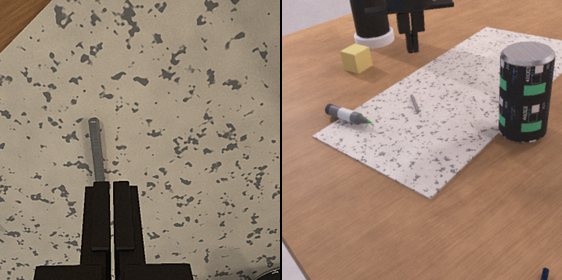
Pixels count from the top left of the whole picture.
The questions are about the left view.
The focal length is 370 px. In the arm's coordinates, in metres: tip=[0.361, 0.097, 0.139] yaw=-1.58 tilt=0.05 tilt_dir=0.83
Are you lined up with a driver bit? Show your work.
Driver bit: pixel (96, 149)
Going straight down, the gripper lands at: (115, 103)
Gap right in the image ≈ -0.011 m
Gap up in the image ≈ -0.025 m
Image right, in the arm's axes = (cos(yaw), sin(yaw)) = (cos(-1.58), sin(-1.58)) = (-0.009, -1.000)
Image up, in the arm's axes = (-sin(yaw), cos(yaw)) = (1.000, -0.009)
Move = gap right · image right + gap up · image up = -0.011 · (-0.009, -1.000) + (-0.025) · (1.000, -0.009) = (-0.025, 0.011) m
Target = tip + move = (0.361, 0.097) + (-0.025, 0.011) = (0.336, 0.108) m
Length of the move = √((-0.025)² + 0.011²) = 0.027 m
Lined up (within 0.02 m)? 0.027 ≥ 0.02, so no
